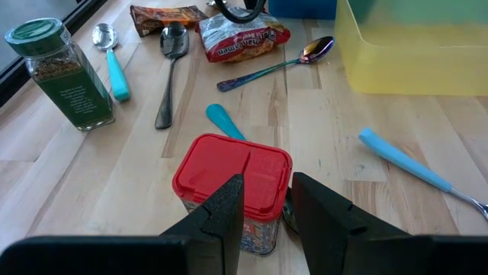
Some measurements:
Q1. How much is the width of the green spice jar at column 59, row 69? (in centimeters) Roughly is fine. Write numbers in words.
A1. five centimetres

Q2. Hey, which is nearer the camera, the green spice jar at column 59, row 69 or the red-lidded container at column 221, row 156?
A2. the red-lidded container

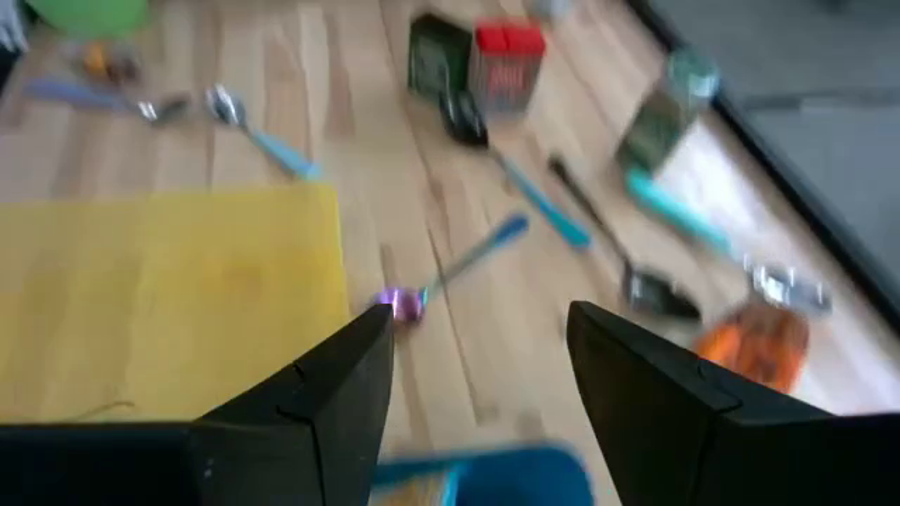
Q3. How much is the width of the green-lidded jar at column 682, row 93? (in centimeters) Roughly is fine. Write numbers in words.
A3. four centimetres

